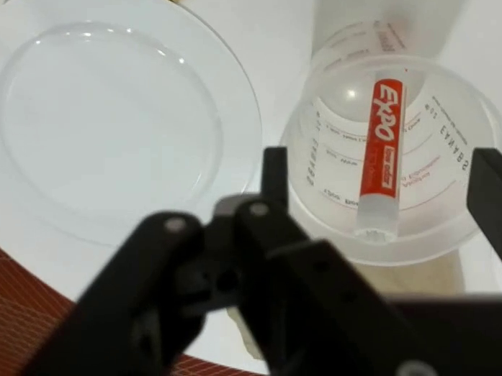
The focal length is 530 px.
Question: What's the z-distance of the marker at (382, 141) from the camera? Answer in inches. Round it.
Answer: 10

